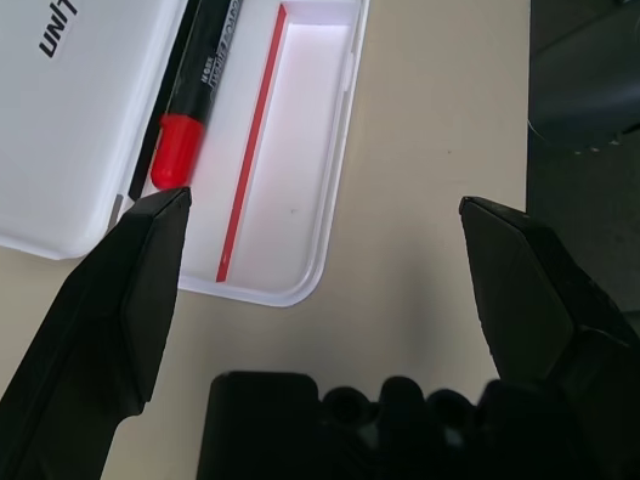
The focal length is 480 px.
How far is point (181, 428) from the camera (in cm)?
17.7
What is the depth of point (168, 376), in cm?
18.5
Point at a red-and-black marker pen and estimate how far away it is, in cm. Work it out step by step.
Position in the image: (204, 55)
Opposite edges: (179, 66), (219, 78)
Span in the image = sqrt((219 - 179)^2 + (78 - 66)^2) = 42 px
Physical span ≈ 1.8 cm
Distance from the camera = focal length * physical span / span in the image = 480 * 1.8 / 42 = 20.6 cm
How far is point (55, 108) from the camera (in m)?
0.186
